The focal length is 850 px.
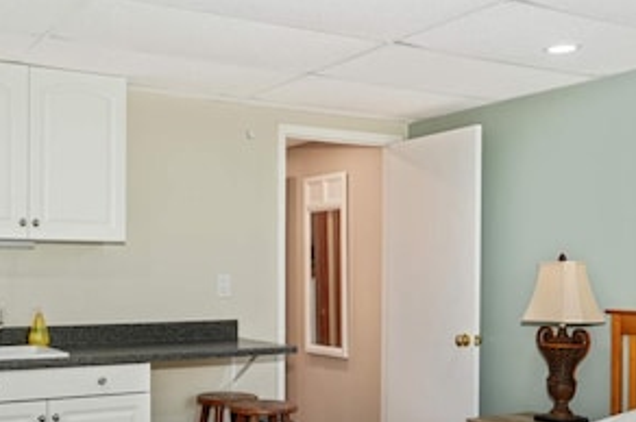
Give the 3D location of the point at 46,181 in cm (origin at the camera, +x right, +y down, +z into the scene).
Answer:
(-123, -13, 380)

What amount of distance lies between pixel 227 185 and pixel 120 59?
3.79 feet

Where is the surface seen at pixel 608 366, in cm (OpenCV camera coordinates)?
(135, 73, 409)

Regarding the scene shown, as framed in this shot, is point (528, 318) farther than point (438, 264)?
No

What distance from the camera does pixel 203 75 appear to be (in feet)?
13.2

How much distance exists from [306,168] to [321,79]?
7.35 feet

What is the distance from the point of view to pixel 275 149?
191 inches

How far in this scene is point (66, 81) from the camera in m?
3.87

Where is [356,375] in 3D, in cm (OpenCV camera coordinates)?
(25, 113, 582)

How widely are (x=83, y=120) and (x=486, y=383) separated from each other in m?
2.55

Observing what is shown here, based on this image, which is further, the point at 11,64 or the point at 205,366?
the point at 205,366

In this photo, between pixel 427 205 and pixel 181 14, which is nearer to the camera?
pixel 181 14

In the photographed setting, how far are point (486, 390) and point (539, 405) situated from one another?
14.2 inches

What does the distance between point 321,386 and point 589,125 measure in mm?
2769

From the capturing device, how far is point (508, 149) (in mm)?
4712

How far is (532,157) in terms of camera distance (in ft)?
15.0

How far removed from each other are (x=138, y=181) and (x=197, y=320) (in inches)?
31.9

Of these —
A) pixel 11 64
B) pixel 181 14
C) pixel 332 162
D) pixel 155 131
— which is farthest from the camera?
pixel 332 162

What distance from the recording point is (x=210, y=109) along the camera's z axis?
462 cm

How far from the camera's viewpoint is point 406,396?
4.97 m

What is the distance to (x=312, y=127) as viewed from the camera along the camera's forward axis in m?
4.96

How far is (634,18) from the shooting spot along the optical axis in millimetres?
3239

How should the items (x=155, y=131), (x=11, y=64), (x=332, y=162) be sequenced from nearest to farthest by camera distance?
(x=11, y=64) → (x=155, y=131) → (x=332, y=162)
